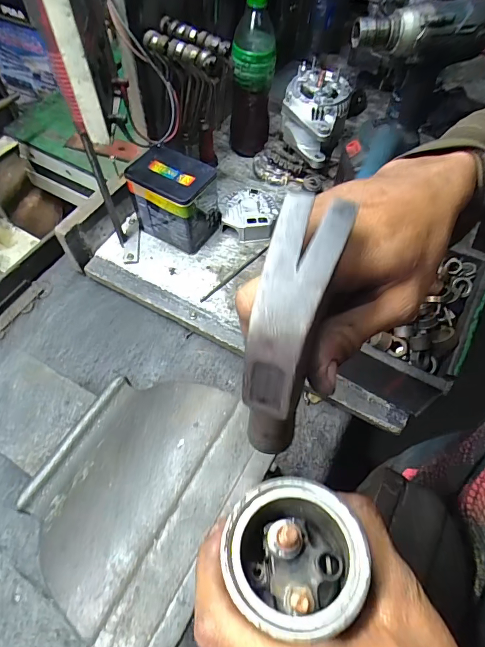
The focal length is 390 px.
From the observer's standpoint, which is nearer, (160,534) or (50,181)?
(160,534)

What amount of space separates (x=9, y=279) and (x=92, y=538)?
1.719 feet

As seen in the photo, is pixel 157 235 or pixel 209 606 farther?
pixel 157 235

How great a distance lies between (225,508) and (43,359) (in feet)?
1.607

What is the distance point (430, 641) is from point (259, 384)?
12.8 cm

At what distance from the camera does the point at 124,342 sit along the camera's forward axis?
2.185ft

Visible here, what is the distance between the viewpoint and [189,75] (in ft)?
1.883

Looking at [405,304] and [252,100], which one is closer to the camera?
[405,304]

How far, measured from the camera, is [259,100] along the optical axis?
736 mm

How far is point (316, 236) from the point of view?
0.556ft

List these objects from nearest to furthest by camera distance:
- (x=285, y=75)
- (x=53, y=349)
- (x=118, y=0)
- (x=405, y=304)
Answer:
(x=405, y=304)
(x=118, y=0)
(x=53, y=349)
(x=285, y=75)

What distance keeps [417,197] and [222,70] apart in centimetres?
49.4

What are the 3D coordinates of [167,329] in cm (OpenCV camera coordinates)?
(-12.8, 1.1, 67.1)

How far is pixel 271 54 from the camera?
0.662 metres

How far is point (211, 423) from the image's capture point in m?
0.315

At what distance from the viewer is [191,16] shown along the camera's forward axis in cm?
66.1

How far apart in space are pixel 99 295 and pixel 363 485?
1.833ft

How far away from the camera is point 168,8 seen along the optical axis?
0.590 m

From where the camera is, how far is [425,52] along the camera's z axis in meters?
0.488

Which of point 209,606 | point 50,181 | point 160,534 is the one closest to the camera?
point 209,606

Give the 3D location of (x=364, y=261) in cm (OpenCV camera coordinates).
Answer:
(5.5, -2.8, 17.9)

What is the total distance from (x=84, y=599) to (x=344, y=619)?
189 mm

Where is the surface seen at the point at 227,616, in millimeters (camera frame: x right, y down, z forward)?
(-6, 116, 155)
